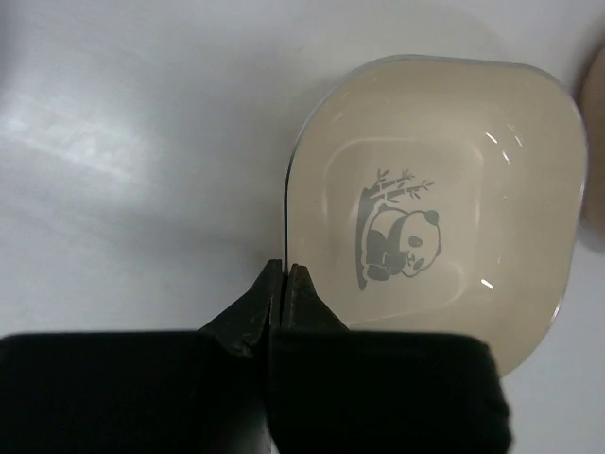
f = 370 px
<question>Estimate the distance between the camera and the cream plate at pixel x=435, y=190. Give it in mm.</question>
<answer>The camera is 176 millimeters from the cream plate at pixel x=435, y=190.</answer>
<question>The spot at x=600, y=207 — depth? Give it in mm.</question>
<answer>200 millimeters or so.</answer>
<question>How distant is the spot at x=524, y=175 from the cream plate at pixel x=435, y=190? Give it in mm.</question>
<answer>Approximately 47 millimeters.</answer>
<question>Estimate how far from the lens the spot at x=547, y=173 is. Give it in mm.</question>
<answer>That's 177 millimeters.</answer>
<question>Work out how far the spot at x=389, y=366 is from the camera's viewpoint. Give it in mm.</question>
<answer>32 millimeters from the camera.</answer>
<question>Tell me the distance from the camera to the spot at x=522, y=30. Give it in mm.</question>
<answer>Maybe 176 millimeters.</answer>
